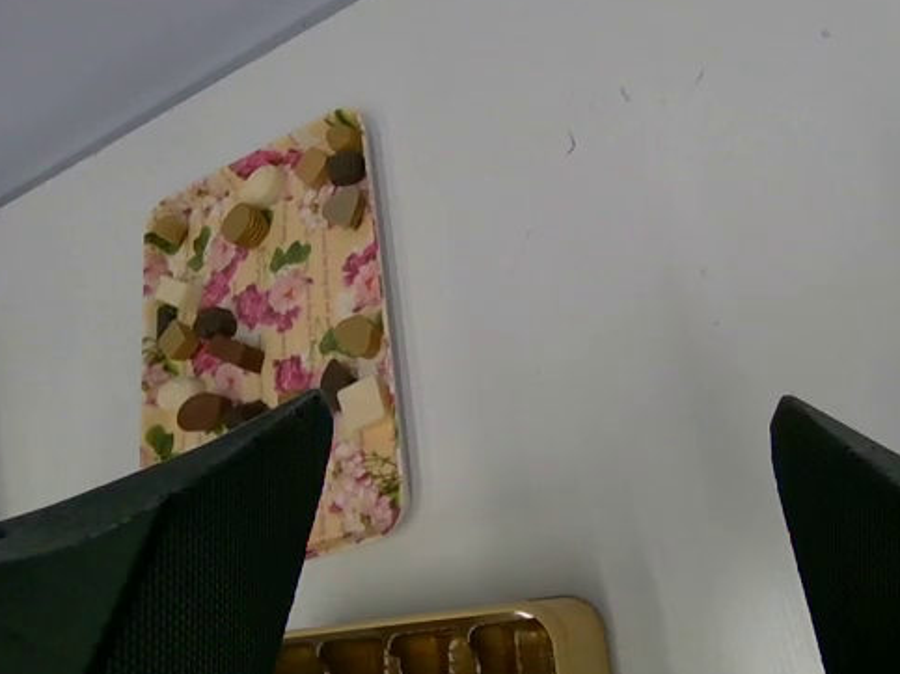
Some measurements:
[request] Using clock directions with 12 straight ahead, is the caramel block at column 230, row 349 nearer 3 o'clock or 9 o'clock for someone in front of the camera facing it? Answer in JSON.
[reply] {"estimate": "3 o'clock"}
[request] To reach the caramel block at column 230, row 349 from the image centre, should the gripper move away from or towards the image's right edge? Answer in JSON.
[reply] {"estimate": "away from"}
